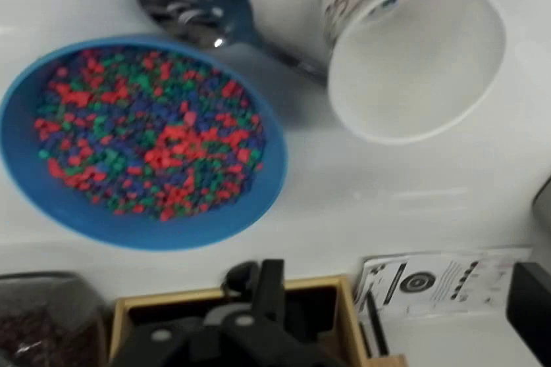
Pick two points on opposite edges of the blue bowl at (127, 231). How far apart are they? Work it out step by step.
Real size ≈ 17.2 cm
Opposite edges: (4, 97), (280, 189)
Size in the image = √((280 − 4)² + (189 − 97)²) = 291 px
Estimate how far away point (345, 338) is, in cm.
53.0
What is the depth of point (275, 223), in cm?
46.8
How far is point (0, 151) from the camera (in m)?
0.285
